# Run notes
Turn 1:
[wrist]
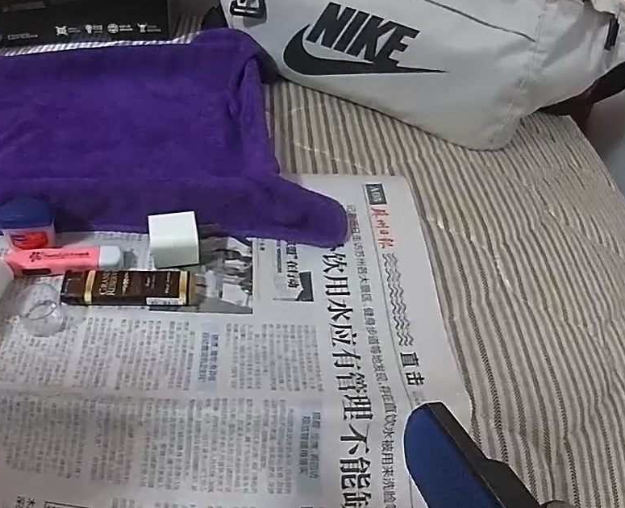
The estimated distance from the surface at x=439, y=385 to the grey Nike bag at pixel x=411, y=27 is 279 millimetres.
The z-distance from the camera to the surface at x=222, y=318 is 277 millimetres.
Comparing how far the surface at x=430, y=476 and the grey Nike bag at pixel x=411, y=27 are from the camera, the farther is the grey Nike bag at pixel x=411, y=27.
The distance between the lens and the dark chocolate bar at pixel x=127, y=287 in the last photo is 270 millimetres.
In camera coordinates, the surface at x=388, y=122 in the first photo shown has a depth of 445 millimetres.
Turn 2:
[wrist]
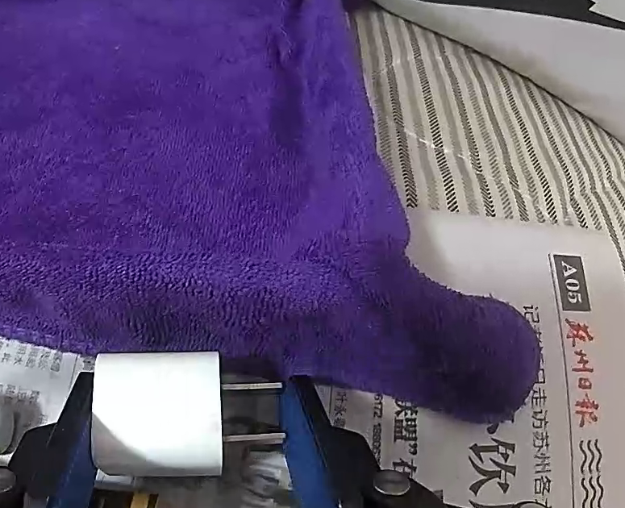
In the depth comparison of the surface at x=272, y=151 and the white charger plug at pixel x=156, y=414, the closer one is the white charger plug at pixel x=156, y=414.
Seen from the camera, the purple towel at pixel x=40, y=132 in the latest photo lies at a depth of 164 millimetres.
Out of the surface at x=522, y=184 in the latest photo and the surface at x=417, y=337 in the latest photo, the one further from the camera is the surface at x=522, y=184 in the latest photo.
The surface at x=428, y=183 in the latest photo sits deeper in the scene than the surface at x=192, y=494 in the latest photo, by 70 millimetres.
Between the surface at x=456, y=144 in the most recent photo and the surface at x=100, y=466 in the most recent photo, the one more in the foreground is the surface at x=100, y=466 in the most recent photo.
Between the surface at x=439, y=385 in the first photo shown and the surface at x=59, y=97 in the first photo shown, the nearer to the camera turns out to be the surface at x=439, y=385 in the first photo shown.
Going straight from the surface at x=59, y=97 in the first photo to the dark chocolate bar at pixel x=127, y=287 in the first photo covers 248 millimetres.
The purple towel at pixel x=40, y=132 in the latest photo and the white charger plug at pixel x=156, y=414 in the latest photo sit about 128 millimetres from each other.
